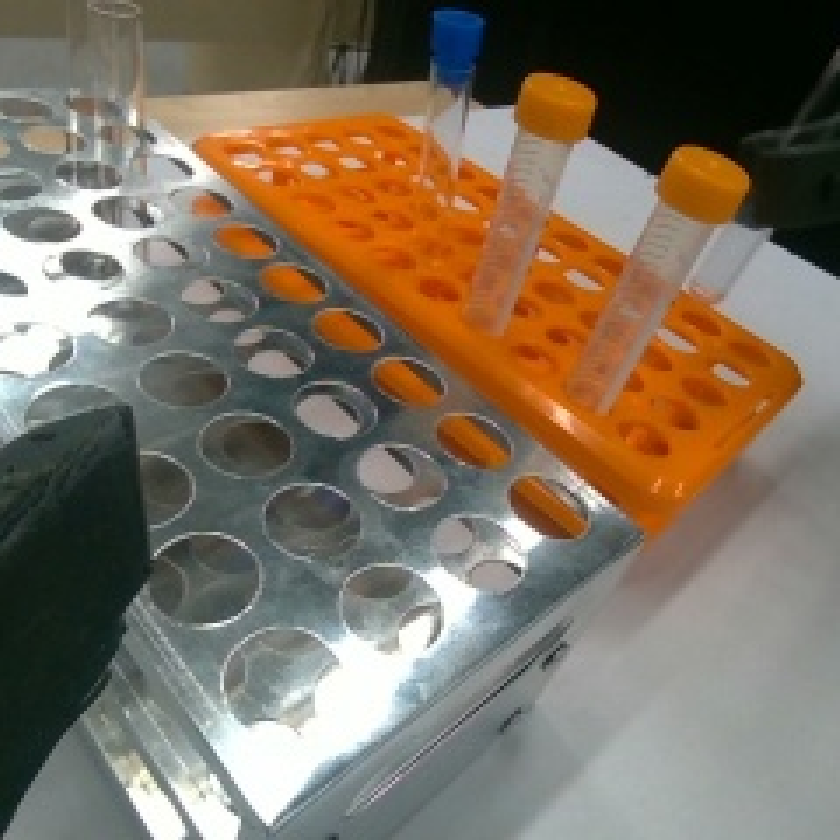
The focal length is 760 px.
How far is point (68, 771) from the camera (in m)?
0.171
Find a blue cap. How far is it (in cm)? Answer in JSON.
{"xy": [453, 64], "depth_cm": 24.5}
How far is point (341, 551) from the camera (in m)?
0.141
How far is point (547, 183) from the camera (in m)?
0.220
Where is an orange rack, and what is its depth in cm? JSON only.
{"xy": [323, 169], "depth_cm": 33.1}
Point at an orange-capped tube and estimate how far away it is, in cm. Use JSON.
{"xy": [554, 99], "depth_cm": 20.2}
